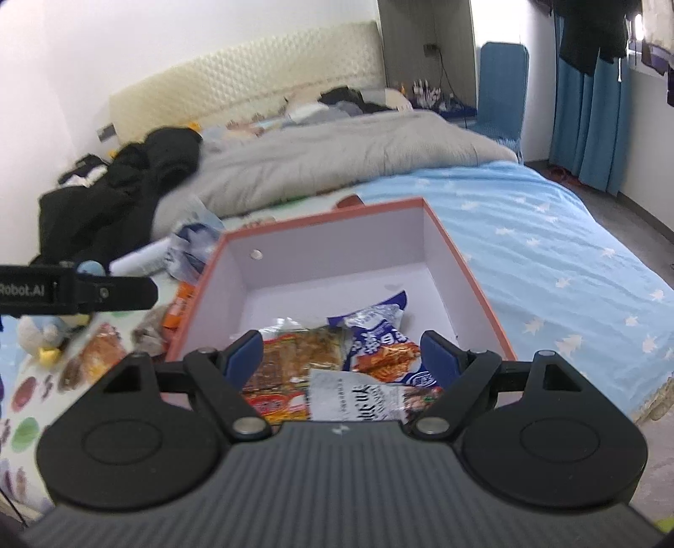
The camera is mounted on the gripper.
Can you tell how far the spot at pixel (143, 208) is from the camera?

69.3cm, roughly.

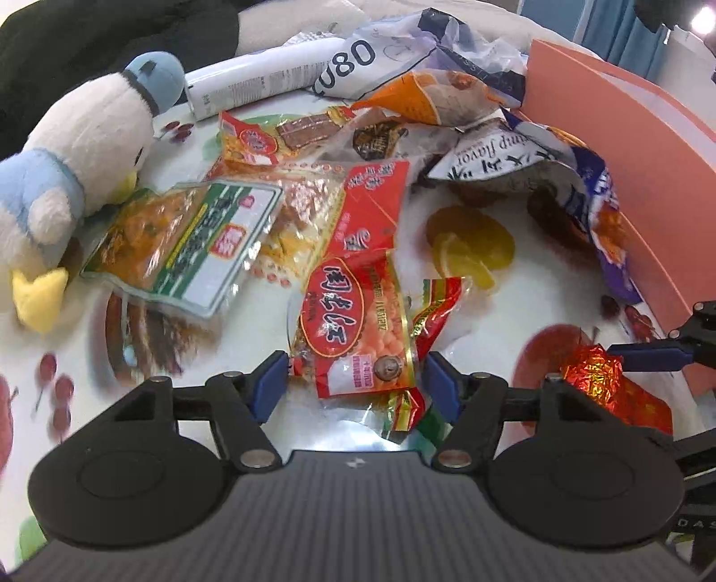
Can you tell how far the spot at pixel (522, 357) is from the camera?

16.9cm, roughly.

